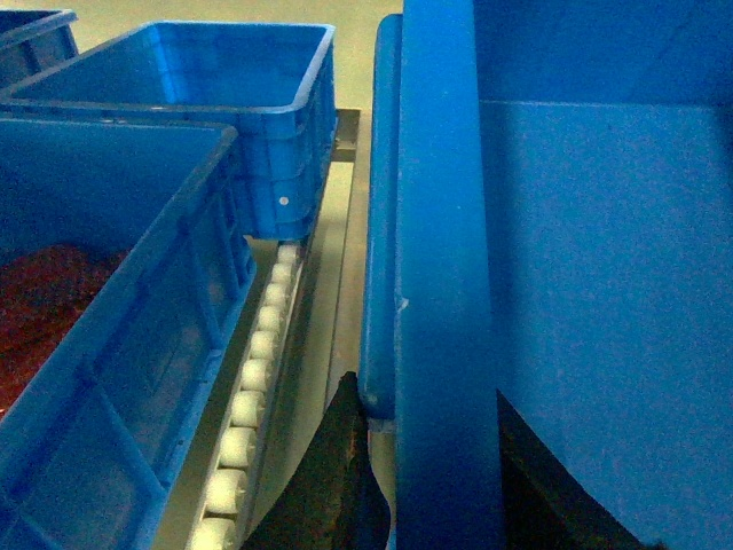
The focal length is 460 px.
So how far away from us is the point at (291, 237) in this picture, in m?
Depth: 0.550 m.
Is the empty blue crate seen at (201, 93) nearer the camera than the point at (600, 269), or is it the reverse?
The point at (600, 269), I think.
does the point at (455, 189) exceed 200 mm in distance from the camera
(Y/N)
N.
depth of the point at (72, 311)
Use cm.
Approximately 41.9 cm.
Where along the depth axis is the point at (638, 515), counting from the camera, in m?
Close to 0.201 m.
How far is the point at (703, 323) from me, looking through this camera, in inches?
Its depth is about 9.4 in.
